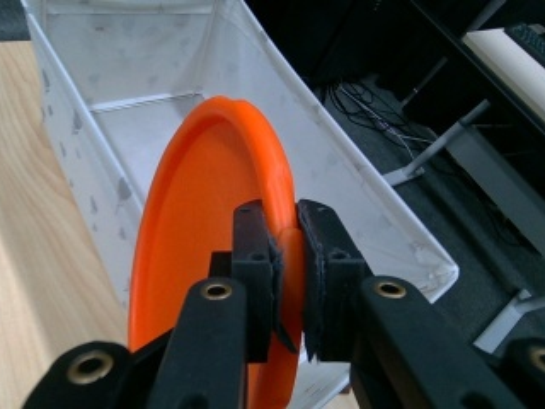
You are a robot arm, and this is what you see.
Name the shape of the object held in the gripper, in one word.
Round
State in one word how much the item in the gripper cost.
Unknown
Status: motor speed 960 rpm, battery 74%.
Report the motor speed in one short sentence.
The motor speed is 960 rpm.
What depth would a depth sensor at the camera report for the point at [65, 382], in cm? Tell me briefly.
Roughly 5.2 cm.
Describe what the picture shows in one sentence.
A black gripper holds a round orange plastic object over an open white fabric bin beside a light wooden surface, with cables and metal legs on the dark floor behind.
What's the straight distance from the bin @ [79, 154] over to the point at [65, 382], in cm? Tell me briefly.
Estimated: 35.5 cm.
